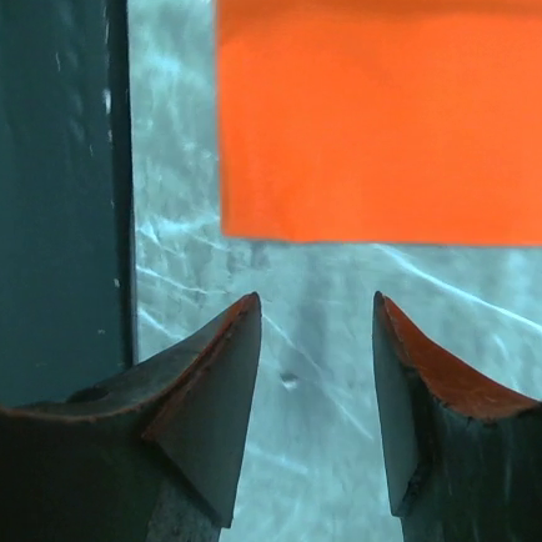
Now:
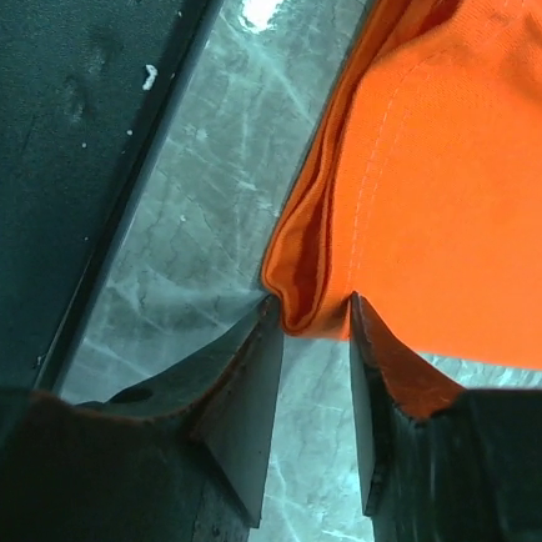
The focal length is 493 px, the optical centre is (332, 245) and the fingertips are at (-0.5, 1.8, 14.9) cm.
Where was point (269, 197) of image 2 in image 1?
[207, 150]
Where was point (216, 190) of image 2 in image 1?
[173, 154]
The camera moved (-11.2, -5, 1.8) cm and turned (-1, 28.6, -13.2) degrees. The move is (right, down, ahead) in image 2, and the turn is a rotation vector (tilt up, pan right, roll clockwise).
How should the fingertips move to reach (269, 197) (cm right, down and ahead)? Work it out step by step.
Same point in image 1: (207, 150)
Lens distortion: small
Corrected for the turn = (207, 150) rotated by (1, -28.6, 13.2) degrees = (-84, 42)
Shift in x = -84 - 269 = -353 px
Pixels from centre = -84 - 332 = -416 px
Depth = (focal length · move right - pixels from centre · move ahead) / shift = (493 · (-11.2) - (-416) · 1.8) / (-353) = (-5521.6 - (-748.8)) / (-353) = -4772.8 / (-353) = 13.5 cm
Right of the camera = (x - centre x) · depth / focal length = (269 - 332) · 13.5 / 493 = -1.7 cm
Down from the camera = (y - centre y) · depth / focal length = (197 - 245) · 13.5 / 493 = -1.3 cm
From the fingertips = (right, down, depth) - fingertips = (-1.7, -1.3, 13.5) - (-0.5, 1.8, 14.9) = (-1.2, -3.1, -1.4) cm
If I closed now, would that point be between the fingertips? no
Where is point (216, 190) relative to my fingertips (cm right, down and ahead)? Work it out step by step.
Same point in image 1: (173, 154)
Lens distortion: small
Corrected for the turn = (173, 154) rotated by (1, -28.6, 13.2) degrees = (-144, 28)
Shift in x = -144 - 216 = -360 px
Pixels from centre = -144 - 332 = -476 px
Depth = (focal length · move right - pixels from centre · move ahead) / shift = (493 · (-11.2) - (-476) · 1.8) / (-360) = (-5521.6 - (-856.8)) / (-360) = -4664.8 / (-360) = 13.0 cm
Right of the camera = (x - centre x) · depth / focal length = (216 - 332) · 13.0 / 493 = -3.1 cm
Down from the camera = (y - centre y) · depth / focal length = (190 - 245) · 13.0 / 493 = -1.5 cm
From the fingertips = (right, down, depth) - fingertips = (-3.1, -1.5, 13.0) - (-0.5, 1.8, 14.9) = (-2.6, -3.3, -1.9) cm
If I closed now, would that point be between the fingertips? no
